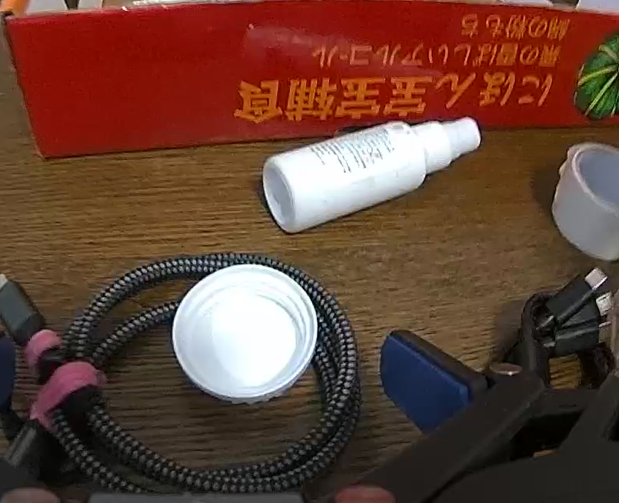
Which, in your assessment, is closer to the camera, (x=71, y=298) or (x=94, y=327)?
(x=94, y=327)

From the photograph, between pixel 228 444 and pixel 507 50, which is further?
pixel 507 50

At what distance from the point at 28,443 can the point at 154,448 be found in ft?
0.118

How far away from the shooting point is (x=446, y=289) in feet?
0.669

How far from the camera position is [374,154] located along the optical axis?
0.208 m

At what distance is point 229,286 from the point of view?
16.8cm

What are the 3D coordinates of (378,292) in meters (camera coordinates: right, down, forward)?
(0.024, 0.014, 0.200)

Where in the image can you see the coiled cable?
[311,420]

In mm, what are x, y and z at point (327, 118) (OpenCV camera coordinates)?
(9, -57, 242)

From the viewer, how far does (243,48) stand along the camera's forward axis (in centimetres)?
20.5

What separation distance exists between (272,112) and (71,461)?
15.6 centimetres

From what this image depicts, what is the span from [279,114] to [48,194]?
10.1 centimetres

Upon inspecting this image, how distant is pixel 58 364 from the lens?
14.3 centimetres

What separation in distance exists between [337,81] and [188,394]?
0.136 m

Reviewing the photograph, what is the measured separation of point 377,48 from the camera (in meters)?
0.219

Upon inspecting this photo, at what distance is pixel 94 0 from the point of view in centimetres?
30.6

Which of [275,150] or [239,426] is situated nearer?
[239,426]

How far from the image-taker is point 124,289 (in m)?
0.173

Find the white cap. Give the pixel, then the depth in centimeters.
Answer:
(243, 343), 16.0 centimeters
